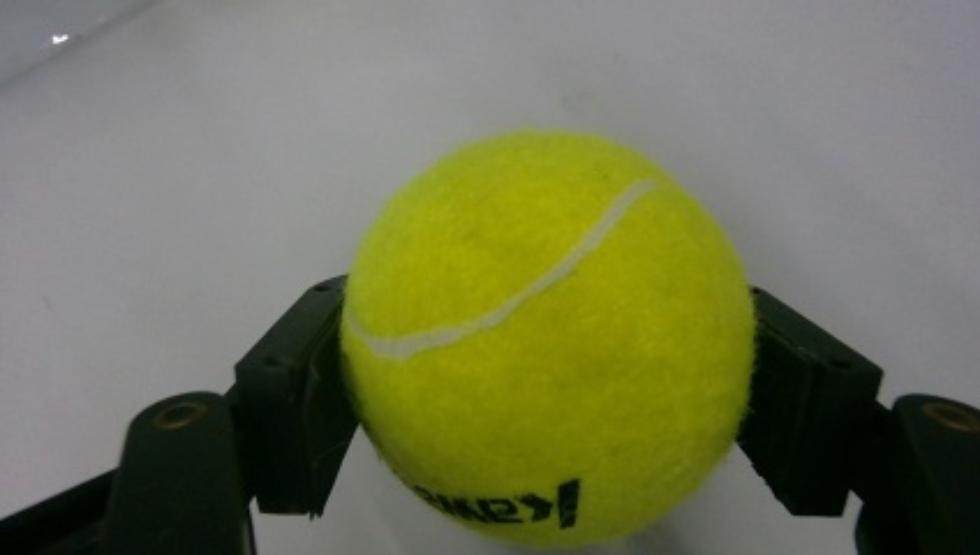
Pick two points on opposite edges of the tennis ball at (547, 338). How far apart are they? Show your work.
Actual size ≈ 5.9 cm
Edges: (343, 338), (752, 338)
Size in the image = 752 - 343 = 409 px
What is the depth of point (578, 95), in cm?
14.8
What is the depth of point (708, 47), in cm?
15.0
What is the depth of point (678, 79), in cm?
14.8
